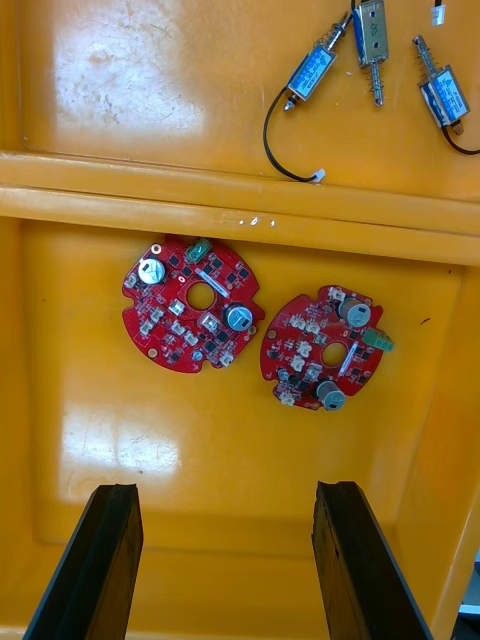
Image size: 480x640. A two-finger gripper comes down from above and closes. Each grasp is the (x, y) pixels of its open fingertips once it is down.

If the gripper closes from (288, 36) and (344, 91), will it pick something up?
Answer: Yes

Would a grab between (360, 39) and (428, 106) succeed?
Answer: No

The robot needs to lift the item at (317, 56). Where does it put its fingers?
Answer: [[279, 62], [327, 101]]

